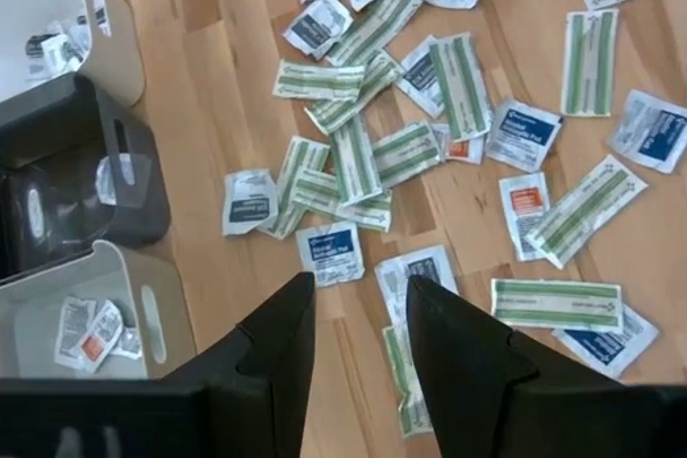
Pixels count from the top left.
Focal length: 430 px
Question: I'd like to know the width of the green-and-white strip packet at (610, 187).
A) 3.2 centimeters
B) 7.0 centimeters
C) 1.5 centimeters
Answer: A

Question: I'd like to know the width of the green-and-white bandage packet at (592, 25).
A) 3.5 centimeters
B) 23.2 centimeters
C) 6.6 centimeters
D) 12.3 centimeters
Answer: A

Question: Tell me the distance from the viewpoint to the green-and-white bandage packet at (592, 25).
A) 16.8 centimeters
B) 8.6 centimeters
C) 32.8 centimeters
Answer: C

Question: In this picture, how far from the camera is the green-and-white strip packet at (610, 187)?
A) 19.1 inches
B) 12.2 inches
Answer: B

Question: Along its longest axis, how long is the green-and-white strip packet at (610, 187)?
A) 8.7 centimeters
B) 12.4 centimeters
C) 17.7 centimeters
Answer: A

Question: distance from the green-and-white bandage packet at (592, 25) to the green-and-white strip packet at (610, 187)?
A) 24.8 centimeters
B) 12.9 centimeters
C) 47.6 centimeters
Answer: B

